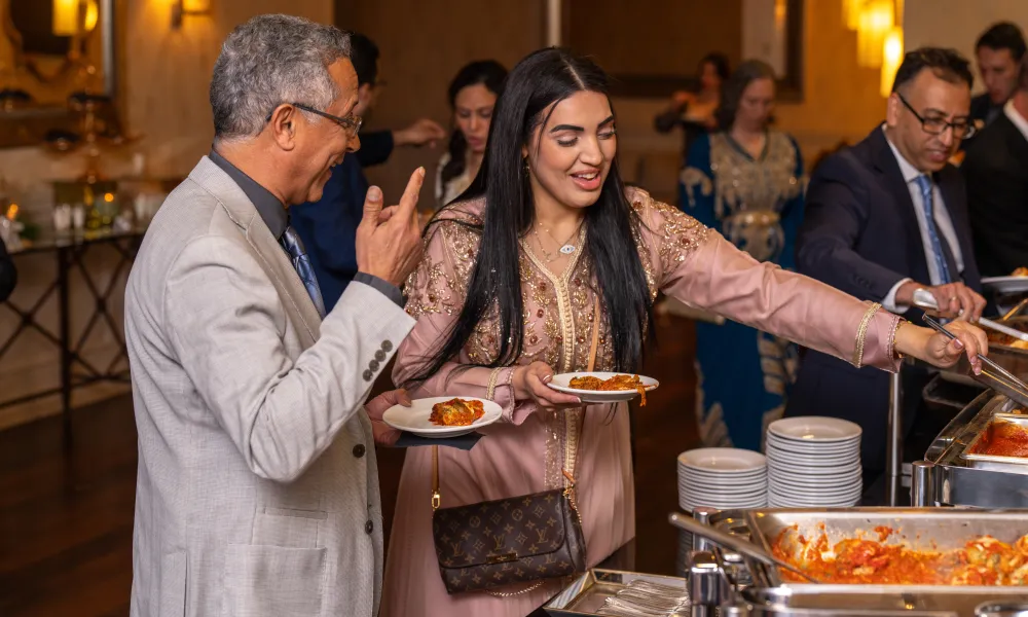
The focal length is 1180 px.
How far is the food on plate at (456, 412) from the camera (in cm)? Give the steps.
Opposite edges: (430, 412), (484, 412)
True size ≈ 8.7 cm
Apparent size = 484 − 430 = 54 px
Depth = focal length × true size / apparent size = 1180 × 8.7 / 54 = 190.1 cm
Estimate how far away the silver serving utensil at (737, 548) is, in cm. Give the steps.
Opposite edges: (668, 517), (818, 581)
True size ≈ 19.0 cm
Apparent size = √((818 − 668)² + (581 − 517)²) = 163 px
Depth = focal length × true size / apparent size = 1180 × 19.0 / 163 = 137.5 cm
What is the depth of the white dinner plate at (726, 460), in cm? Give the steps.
Opposite edges: (677, 460), (765, 460)
True size ≈ 17.9 cm
Apparent size = 765 − 677 = 88 px
Depth = focal length × true size / apparent size = 1180 × 17.9 / 88 = 240.0 cm
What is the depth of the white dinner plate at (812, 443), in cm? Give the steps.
Opposite edges: (765, 444), (860, 446)
True size ≈ 18.5 cm
Apparent size = √((860 − 765)² + (446 − 444)²) = 95 px
Depth = focal length × true size / apparent size = 1180 × 18.5 / 95 = 229.8 cm
